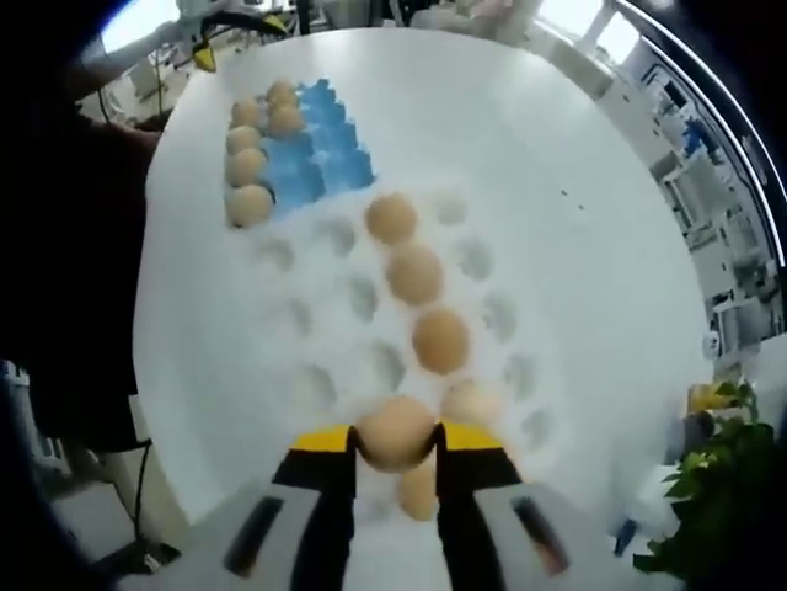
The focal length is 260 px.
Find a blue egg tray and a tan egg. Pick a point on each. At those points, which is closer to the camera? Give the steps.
Blue egg tray: pixel (317, 163), depth ≈ 20.6 cm
Tan egg: pixel (440, 337), depth ≈ 17.1 cm
Compare the depths: 17.1 < 20.6
Closer: tan egg
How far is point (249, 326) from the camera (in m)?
0.174
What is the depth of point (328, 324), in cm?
17.8
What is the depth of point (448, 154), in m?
0.266
